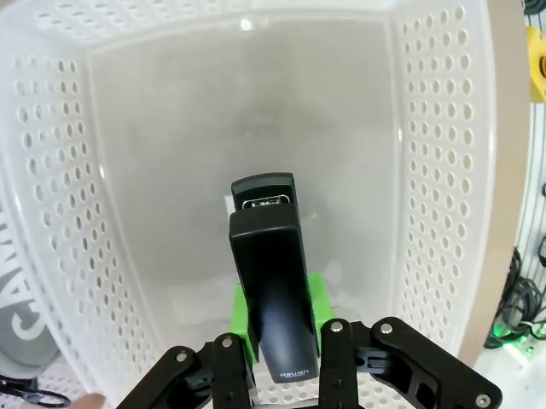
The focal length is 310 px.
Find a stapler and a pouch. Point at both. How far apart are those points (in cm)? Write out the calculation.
Stapler: pixel (270, 281), depth ≈ 11.7 cm
Pouch: pixel (18, 315), depth ≈ 15.0 cm
Gap in the image plane ≈ 17.8 cm
Depth gap = 15.0 - 11.7 = 3.3 cm
Distance = √(gap in the image plane² + depth gap²) = √(17.8² + 3.3²) = 18.1 cm
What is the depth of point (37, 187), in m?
0.113
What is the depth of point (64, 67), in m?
0.127
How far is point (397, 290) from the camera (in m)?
0.215
